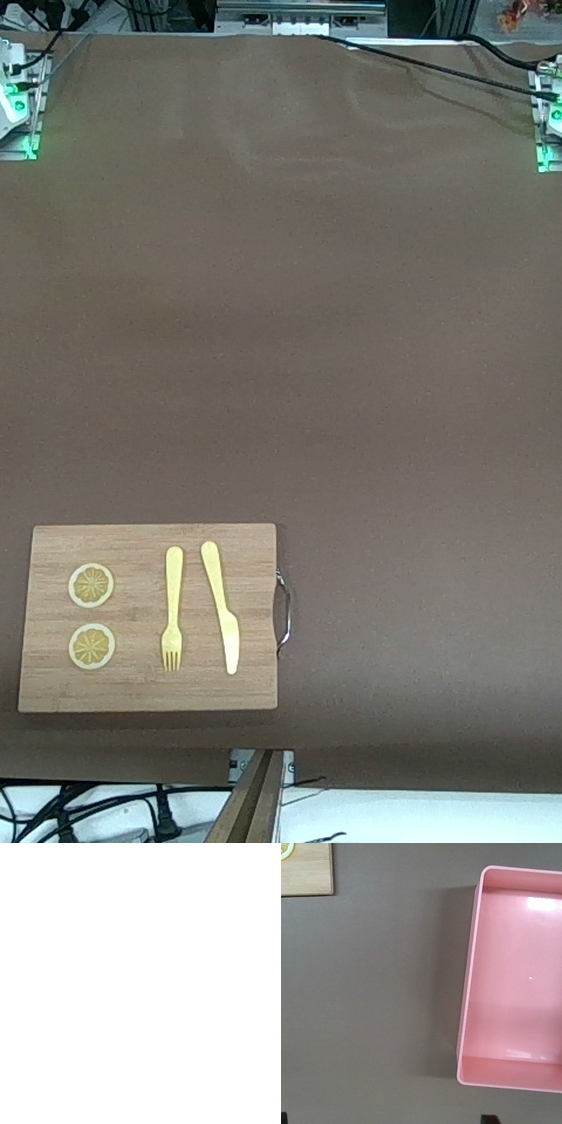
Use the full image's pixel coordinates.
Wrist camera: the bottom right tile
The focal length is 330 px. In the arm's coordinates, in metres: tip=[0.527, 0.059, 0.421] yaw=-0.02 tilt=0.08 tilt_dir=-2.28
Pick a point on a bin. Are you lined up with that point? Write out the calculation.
Bin: at (470, 976)
Going straight down, the gripper lands at: (411, 994)
Error right in the image: about 0.089 m
Error up in the image: about 0.040 m
Image right, in the arm's axes = (cos(yaw), sin(yaw)) = (cos(-0.02), sin(-0.02)) = (1.000, -0.020)
Image up, in the arm's axes = (-sin(yaw), cos(yaw)) = (0.020, 1.000)
Move = error right * image right + error up * image up = 0.089 * (1.000, -0.020) + 0.040 * (0.020, 1.000) = (0.090, 0.038) m
New position = tip + move = (0.527, 0.059) + (0.090, 0.038) = (0.617, 0.097) m
Length of the move = sqrt(0.090^2 + 0.038^2) = 0.098 m
Lined up (within 0.02 m)? 0.098 >= 0.02, so no
